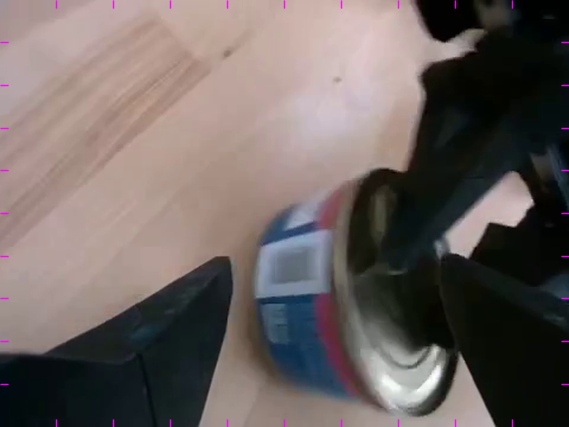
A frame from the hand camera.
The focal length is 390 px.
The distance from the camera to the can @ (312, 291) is 12.8 centimeters.
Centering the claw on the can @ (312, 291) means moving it 0.4 centimeters to the left and 1.3 centimeters down.
